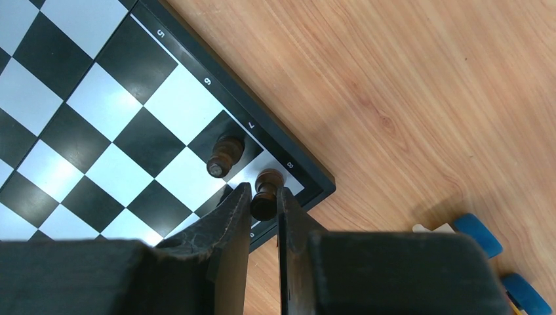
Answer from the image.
Of the two, the board at pixel [99, 99] and the surface at [244, 239], the one nearest the camera is the surface at [244, 239].
From the look of it, the surface at [484, 79] is 150 mm from the camera.
In camera coordinates, the surface at [81, 147] has a depth of 166 mm.
The real-world distance between the surface at [179, 126] and the board at pixel [99, 99] is approximately 46 mm.
The surface at [90, 94] has a depth from the camera of 153 mm.
A string stretched from the surface at [90, 94] to the surface at [81, 147] would measure 35 mm.
